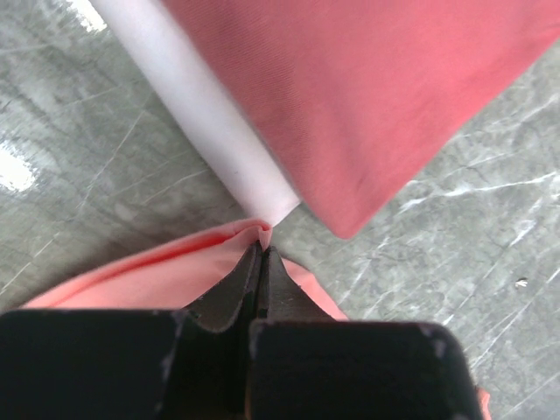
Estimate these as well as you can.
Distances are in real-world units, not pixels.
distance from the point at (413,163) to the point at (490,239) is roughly 6.7 inches
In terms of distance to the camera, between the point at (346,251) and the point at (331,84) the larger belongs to the point at (346,251).
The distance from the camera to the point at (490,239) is 11.2 inches.
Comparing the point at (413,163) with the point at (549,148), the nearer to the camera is the point at (413,163).
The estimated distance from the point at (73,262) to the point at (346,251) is 6.2 inches.
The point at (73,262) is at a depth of 6.4 inches.
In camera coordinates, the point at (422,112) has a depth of 6.0 inches.
